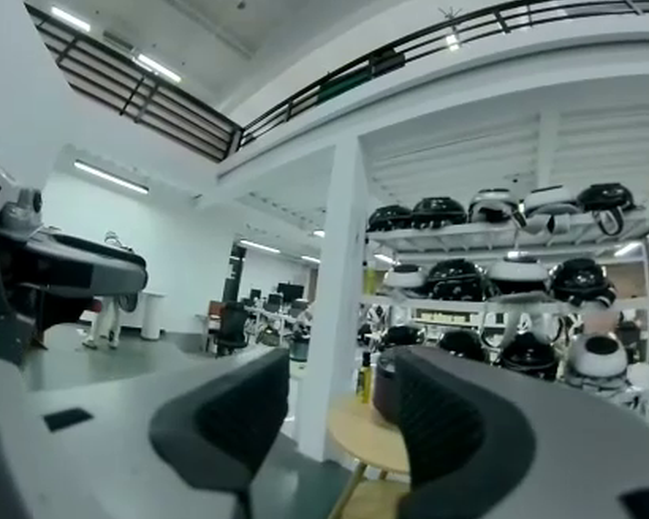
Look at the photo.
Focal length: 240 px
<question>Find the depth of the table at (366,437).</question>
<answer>626 millimeters</answer>
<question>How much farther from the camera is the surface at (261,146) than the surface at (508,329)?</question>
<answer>1566 millimeters</answer>
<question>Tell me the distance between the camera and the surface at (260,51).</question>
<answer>3810 millimeters</answer>
